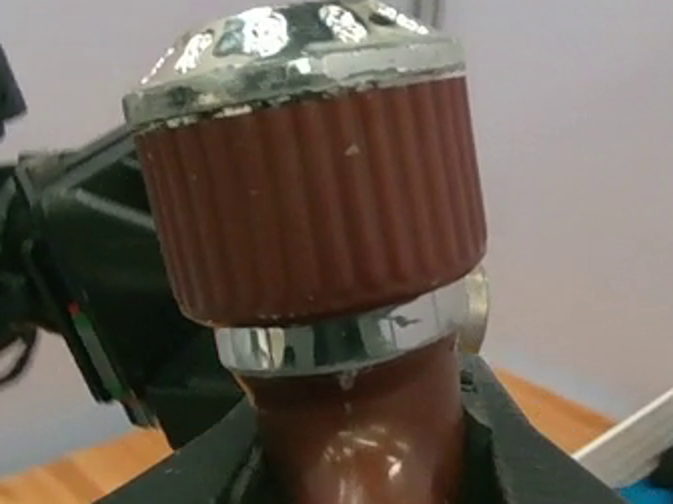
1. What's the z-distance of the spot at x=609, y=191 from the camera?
It's roughly 32.6in from the lens.
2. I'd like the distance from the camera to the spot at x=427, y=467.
Depth: 3.8in.
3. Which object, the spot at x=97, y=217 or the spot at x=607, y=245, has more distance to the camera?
That would be the spot at x=607, y=245.
